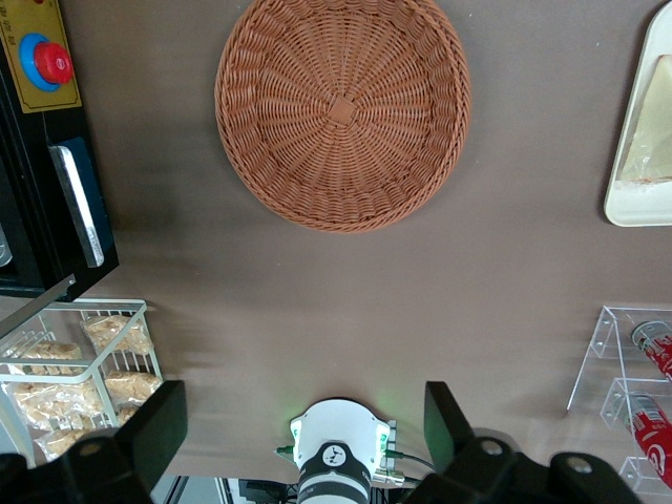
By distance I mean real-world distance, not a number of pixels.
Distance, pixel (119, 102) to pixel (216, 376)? 18.9 inches
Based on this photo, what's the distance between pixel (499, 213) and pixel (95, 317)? 25.9 inches
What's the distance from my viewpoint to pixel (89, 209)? 19.2 inches
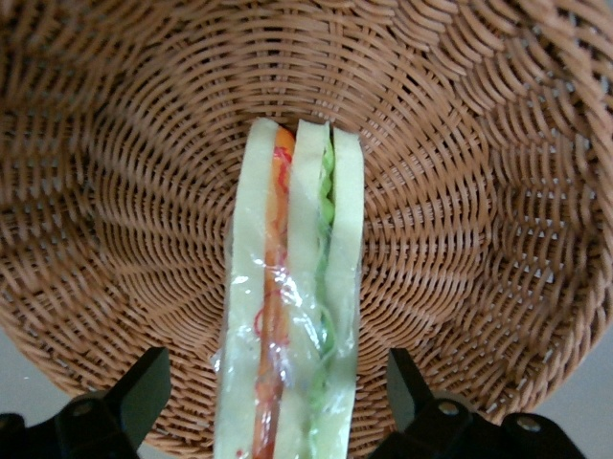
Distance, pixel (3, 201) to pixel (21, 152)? 1.0 inches
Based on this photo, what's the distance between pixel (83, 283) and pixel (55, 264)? 0.7 inches
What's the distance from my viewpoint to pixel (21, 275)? 7.4 inches
